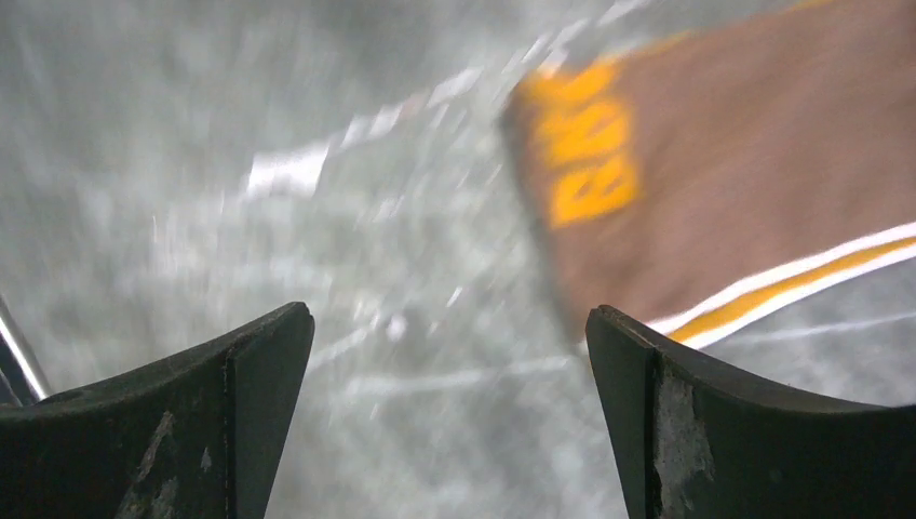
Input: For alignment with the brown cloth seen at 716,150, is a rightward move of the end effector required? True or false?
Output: True.
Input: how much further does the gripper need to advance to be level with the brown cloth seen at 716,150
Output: About 106 millimeters.
